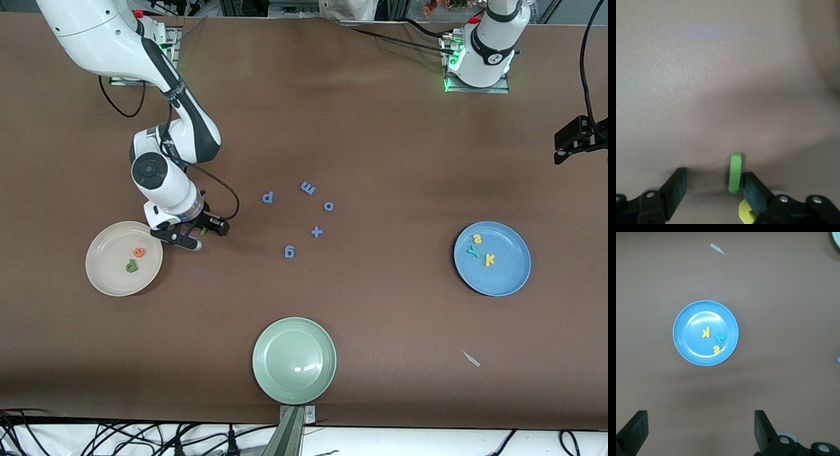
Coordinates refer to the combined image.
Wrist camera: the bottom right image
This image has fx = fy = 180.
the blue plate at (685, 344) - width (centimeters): 19.8
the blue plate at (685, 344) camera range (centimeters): 56.0
